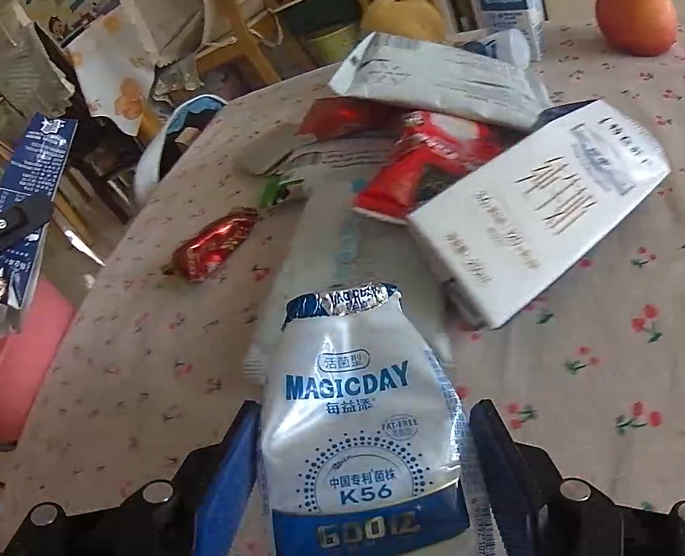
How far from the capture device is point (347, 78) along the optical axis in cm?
23.4

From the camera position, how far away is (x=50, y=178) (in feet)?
0.660

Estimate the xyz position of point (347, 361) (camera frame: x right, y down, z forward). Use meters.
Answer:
(0.001, 0.022, 0.106)

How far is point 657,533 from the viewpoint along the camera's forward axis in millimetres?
53

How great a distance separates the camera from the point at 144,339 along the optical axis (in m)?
0.277

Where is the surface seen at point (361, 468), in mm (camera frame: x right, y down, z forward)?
(4, 43, 88)

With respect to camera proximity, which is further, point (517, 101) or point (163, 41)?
point (163, 41)

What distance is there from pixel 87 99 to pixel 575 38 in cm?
139.2

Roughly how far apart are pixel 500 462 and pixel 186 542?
0.067 meters

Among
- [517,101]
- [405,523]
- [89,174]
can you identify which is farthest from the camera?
[89,174]

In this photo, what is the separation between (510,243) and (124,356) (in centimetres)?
26.8

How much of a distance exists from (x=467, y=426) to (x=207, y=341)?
0.612 feet

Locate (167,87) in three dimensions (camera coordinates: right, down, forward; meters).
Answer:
(-0.672, -0.728, 1.376)

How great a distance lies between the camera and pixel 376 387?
101 mm

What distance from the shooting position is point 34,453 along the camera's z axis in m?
0.261

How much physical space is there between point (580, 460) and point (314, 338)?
10.4 centimetres

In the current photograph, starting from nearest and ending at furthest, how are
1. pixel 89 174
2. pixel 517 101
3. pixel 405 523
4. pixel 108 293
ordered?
1. pixel 405 523
2. pixel 517 101
3. pixel 108 293
4. pixel 89 174

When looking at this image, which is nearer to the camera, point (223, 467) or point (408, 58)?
point (223, 467)

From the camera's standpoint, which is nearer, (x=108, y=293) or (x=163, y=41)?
(x=108, y=293)

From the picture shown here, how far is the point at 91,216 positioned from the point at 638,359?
2346 millimetres

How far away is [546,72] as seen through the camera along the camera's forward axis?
0.925 feet

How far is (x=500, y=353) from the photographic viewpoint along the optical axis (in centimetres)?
16.1

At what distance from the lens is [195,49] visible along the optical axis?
4.230 feet
